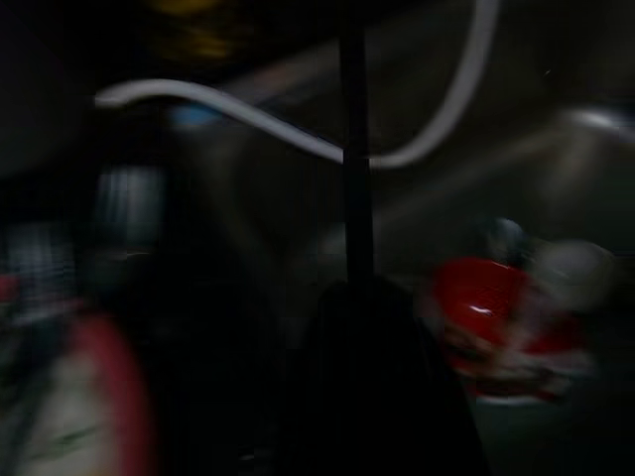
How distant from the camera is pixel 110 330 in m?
0.161

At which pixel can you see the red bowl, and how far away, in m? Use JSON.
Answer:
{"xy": [485, 308], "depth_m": 0.382}

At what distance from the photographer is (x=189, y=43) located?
31.0 centimetres

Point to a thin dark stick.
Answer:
(353,149)

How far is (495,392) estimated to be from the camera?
0.310 m

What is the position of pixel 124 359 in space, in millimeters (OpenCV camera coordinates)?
(-75, 47, 154)

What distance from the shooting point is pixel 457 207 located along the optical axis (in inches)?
17.76

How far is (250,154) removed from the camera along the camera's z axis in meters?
0.304

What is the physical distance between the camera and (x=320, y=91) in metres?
0.328

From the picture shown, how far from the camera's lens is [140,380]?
149 mm

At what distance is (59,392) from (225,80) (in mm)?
240

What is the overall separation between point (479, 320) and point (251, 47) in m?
0.316

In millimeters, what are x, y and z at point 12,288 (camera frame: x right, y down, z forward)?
(-133, 22, 173)

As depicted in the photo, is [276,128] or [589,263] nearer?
[276,128]

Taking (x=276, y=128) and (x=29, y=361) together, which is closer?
(x=29, y=361)

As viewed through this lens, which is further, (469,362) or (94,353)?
(469,362)

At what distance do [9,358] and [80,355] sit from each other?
0.094 ft

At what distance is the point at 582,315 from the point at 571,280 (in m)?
0.035

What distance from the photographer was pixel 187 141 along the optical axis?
0.935ft
